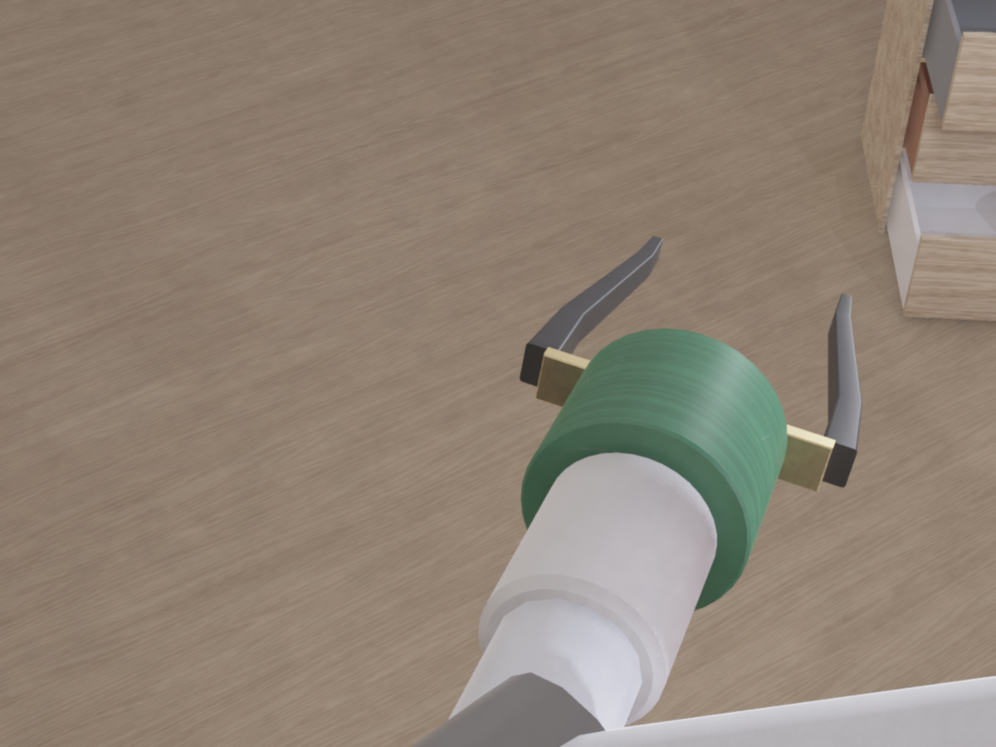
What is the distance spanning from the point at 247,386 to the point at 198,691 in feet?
1.778

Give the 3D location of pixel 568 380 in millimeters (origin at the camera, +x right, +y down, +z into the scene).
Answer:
(25, 3, 579)

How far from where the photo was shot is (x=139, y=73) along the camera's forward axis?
297.6 cm

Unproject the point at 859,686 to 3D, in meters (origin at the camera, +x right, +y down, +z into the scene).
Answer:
(0.440, 0.381, 1.974)

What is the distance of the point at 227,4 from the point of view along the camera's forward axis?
10.378 feet

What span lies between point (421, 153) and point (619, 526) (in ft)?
7.766

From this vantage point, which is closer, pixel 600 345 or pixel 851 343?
pixel 851 343

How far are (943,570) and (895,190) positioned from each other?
0.733 metres

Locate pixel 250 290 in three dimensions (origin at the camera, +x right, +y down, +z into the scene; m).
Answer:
(-0.385, -0.128, 2.519)

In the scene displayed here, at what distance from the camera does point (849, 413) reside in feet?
1.901

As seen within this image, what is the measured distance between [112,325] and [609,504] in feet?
6.788

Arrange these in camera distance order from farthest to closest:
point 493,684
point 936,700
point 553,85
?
point 553,85 → point 493,684 → point 936,700

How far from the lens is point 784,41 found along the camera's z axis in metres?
3.085

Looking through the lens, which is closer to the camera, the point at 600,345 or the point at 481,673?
the point at 481,673

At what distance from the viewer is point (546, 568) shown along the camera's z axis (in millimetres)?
458

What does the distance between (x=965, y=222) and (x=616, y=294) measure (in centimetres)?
215.3

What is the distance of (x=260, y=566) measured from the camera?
6.908 feet

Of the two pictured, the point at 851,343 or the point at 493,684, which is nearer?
the point at 493,684

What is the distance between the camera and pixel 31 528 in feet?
7.054

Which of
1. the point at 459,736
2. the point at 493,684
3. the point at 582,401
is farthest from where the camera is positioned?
the point at 582,401

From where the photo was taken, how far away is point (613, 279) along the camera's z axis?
635 millimetres

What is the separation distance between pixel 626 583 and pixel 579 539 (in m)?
0.021

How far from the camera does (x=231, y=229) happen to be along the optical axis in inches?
103.68
